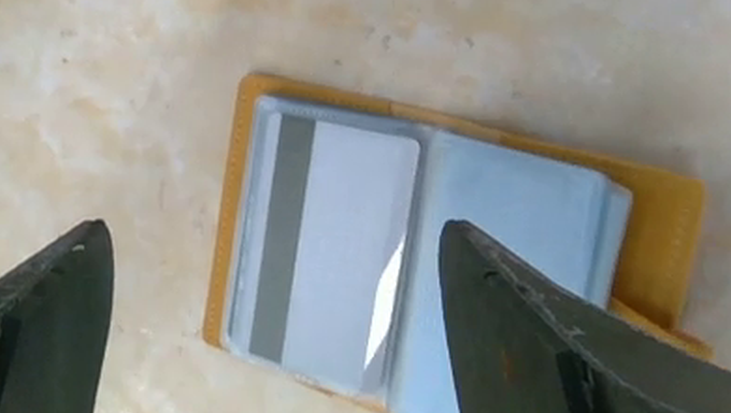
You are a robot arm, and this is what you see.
Of the point at (x=526, y=111) and the point at (x=692, y=228), which lies nearer to the camera?

the point at (x=692, y=228)

The point at (x=144, y=58) vs the point at (x=372, y=318), which is nearer the lens?

the point at (x=372, y=318)

How far does the camera sit from the point at (x=17, y=352) in mm?

93 mm

Please determine how far apart the point at (x=144, y=58) and the point at (x=692, y=228) are. Answer in mm.

205 mm

Find the depth of the point at (x=713, y=191). Answer in mm.

235 mm

